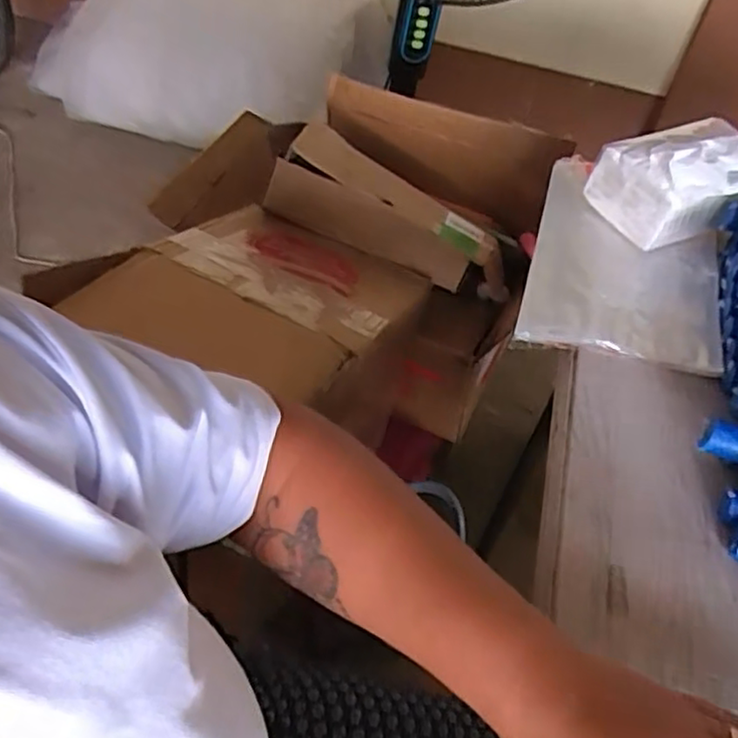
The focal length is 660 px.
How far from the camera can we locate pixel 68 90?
6.651 ft

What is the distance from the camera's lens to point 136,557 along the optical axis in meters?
0.248

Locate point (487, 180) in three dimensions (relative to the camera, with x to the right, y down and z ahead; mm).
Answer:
(165, -262, 923)

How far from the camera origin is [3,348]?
24.4cm

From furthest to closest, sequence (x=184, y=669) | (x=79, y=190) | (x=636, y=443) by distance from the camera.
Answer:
(x=79, y=190)
(x=636, y=443)
(x=184, y=669)

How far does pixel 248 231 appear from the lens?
78.4 centimetres

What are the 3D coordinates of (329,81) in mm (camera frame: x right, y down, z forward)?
(-55, -403, 928)

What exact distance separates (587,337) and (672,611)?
21.1cm

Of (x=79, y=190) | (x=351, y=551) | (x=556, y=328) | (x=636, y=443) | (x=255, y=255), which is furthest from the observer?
(x=79, y=190)

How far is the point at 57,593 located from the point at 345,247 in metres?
0.671

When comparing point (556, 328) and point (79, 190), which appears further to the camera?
point (79, 190)

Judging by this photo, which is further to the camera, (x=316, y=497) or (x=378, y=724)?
(x=378, y=724)

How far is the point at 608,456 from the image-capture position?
0.456 m

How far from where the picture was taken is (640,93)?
6.348 ft

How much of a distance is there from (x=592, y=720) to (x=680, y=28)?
1.926 m

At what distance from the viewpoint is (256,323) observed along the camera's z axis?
66.8cm

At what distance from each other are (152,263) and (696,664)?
0.586m

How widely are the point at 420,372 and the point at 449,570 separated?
0.590 m

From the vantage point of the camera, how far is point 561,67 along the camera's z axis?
78.13 inches

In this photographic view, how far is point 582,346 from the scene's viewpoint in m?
0.512

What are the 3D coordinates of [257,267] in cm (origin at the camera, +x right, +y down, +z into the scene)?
(-12.3, -11.2, 73.0)

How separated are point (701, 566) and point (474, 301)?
0.572 metres

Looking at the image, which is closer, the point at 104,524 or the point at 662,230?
the point at 104,524
